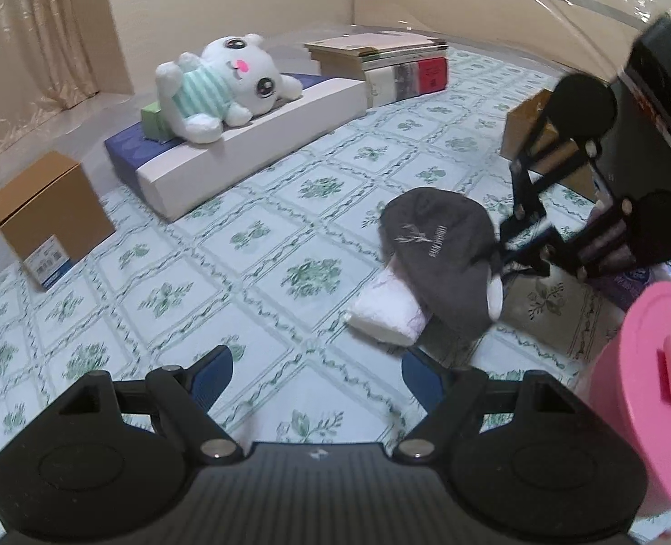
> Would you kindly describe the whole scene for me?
A gripper with two dark fingers faces a surface covered with pale patterned fabric, where various items are spread out. Toward the back there are boxes, a soft toy and a stack of books, while a black jointed mechanism at the right reaches toward a dark grey fabric item near the middle. Part of something bright pink shows at the right edge.
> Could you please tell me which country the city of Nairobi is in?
Kenya
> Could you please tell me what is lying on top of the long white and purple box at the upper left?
A white plush toy
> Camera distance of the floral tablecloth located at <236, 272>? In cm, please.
~28.6 cm.
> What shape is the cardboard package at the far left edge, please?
Box-shaped, with flat rectangular sides
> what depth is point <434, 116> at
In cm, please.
~48.6 cm.
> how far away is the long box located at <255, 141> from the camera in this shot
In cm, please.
~37.7 cm.
